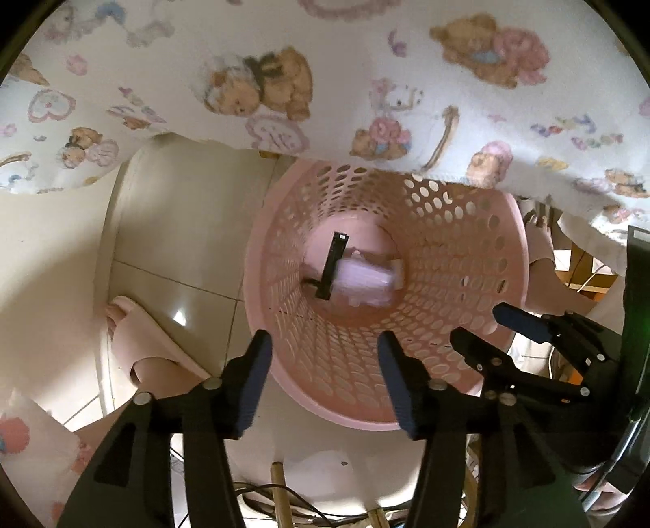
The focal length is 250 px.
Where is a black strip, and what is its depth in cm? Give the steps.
Location: (334, 264)
Opposite edges: (315, 296), (335, 231)
Size in pixels = sqrt((335 - 315)^2 + (296 - 231)^2) = 68 px
Real size: about 9.7 cm
Distance = focal length * real size / size in pixels = 250 * 9.7 / 68 = 35.7 cm
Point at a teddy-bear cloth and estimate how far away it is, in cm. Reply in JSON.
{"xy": [325, 73], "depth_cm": 5.9}
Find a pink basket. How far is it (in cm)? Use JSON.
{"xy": [516, 228], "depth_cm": 17.3}
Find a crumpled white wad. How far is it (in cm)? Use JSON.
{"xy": [368, 280], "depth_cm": 36.1}
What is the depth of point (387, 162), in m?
0.096
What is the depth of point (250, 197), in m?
0.342
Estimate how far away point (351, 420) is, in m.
0.160
